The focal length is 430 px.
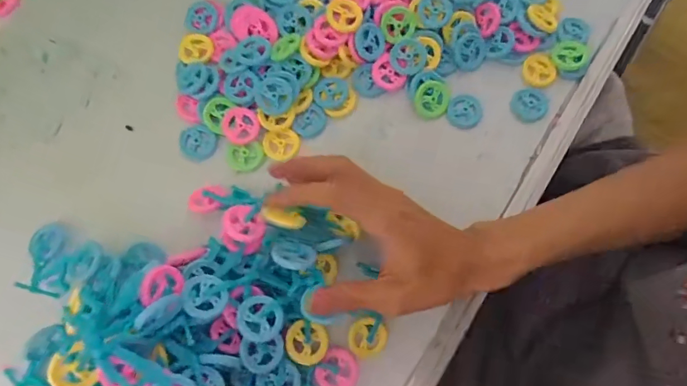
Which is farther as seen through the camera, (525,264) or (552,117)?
(552,117)

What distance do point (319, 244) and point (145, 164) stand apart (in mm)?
167

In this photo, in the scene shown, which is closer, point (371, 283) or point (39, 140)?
point (371, 283)

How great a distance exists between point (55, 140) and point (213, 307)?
0.711ft

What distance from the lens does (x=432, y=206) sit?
36.1 centimetres

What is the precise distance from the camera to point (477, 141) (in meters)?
0.37

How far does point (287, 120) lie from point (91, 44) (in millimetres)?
186

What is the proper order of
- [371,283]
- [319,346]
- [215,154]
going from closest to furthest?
[371,283], [319,346], [215,154]

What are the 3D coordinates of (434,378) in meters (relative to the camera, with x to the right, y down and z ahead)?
(0.066, 0.135, 0.319)

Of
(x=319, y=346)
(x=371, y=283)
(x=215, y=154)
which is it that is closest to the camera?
(x=371, y=283)

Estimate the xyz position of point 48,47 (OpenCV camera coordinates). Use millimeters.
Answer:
(-256, -127, 365)

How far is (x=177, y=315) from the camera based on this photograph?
262mm

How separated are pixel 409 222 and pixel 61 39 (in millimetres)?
339

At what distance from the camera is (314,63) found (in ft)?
1.17

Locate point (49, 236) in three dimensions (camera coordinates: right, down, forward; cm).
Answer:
(-22.5, 3.3, 32.1)

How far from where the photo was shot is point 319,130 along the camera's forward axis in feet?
1.20

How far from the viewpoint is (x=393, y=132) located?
37.1 cm

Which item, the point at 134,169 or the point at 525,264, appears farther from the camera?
the point at 134,169

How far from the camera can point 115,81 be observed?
1.169ft

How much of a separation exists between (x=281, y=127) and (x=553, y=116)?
0.23m

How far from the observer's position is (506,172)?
36.5 cm

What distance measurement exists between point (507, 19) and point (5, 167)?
17.61 inches

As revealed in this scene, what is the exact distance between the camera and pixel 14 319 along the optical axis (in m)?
0.32
